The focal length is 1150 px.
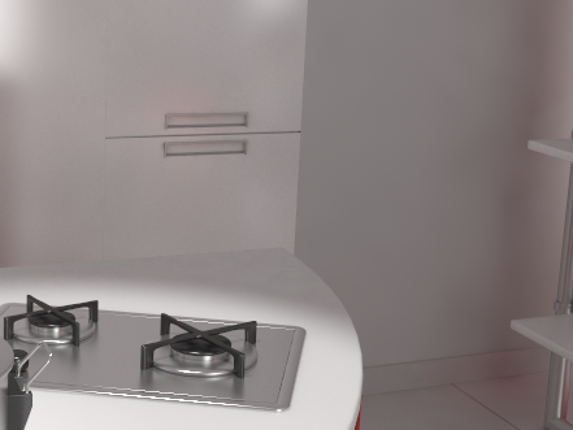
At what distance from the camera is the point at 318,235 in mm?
3531

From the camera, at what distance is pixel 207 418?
1364 mm

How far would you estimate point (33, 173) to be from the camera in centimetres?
311

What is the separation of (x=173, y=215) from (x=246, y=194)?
231 mm

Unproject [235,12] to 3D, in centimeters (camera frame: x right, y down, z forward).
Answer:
(-14, -57, 324)

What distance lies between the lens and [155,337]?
1.60 metres

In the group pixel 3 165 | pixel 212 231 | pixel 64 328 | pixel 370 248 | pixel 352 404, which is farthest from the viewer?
pixel 370 248

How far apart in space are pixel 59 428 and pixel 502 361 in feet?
9.19

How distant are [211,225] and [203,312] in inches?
64.7

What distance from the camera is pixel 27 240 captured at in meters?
3.15

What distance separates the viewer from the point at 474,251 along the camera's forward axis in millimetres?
3793

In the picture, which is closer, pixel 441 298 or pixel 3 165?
pixel 3 165

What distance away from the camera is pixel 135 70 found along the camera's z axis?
124 inches

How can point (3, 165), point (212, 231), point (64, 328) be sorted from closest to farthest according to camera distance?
1. point (64, 328)
2. point (3, 165)
3. point (212, 231)

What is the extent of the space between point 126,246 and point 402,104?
95 cm

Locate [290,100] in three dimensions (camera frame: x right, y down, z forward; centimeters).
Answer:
(1, -34, 338)

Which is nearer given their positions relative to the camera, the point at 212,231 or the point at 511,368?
the point at 212,231

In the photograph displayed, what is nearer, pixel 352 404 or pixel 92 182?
pixel 352 404

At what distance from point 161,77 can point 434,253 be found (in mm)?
1105

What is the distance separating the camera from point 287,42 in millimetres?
3329

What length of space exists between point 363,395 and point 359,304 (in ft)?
0.99

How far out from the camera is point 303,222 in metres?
3.50

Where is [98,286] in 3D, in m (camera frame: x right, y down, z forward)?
(-0.30, 0.11, 1.83)
